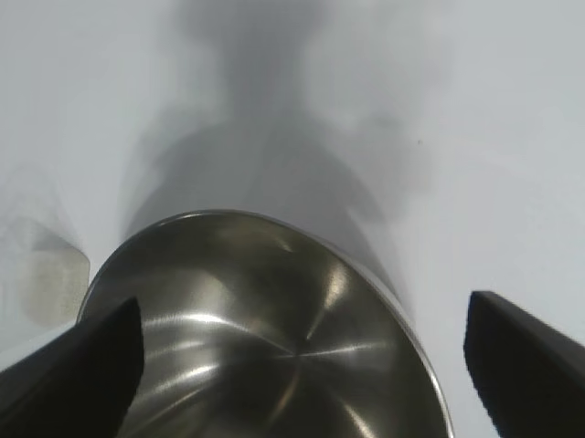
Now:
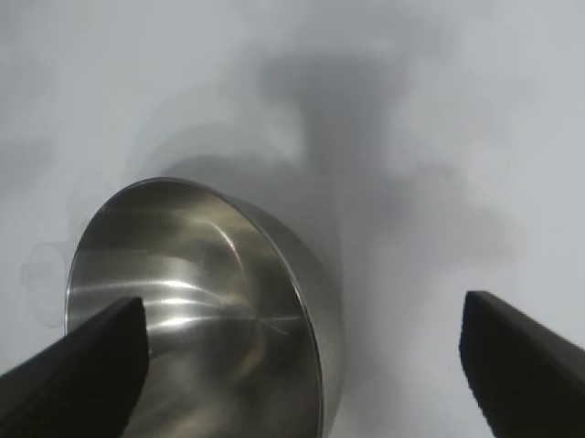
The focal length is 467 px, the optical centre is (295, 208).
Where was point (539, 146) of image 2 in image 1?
[540, 232]
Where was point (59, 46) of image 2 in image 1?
out of view
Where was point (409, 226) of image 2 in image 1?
[400, 289]
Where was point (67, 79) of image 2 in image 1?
out of view
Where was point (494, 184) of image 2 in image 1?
[491, 262]
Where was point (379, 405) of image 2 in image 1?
out of view
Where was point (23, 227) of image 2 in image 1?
out of view
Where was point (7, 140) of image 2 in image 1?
out of view
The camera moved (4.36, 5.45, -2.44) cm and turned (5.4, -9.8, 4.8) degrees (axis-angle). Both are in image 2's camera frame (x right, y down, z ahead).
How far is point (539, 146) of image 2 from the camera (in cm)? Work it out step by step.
Same point in image 1: (540, 232)
Lens distortion: small
Corrected for the turn = (540, 232) rotated by (-5.4, 9.8, -4.8) degrees = (659, 255)
Shift in x = 659 - 539 = 120 px
Pixels from centre = 659 - 295 = 364 px
Depth = (focal length * move right - pixels from centre * move ahead) / shift = (467 * 4.36 - 364 * (-2.44)) / 120 = (2036.12 - (-888.16)) / 120 = 2924.28 / 120 = 24.4 cm
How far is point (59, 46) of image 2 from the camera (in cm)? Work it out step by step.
Same point in image 1: out of view, so can't triangulate
Depth by eye ~ 45.0 cm
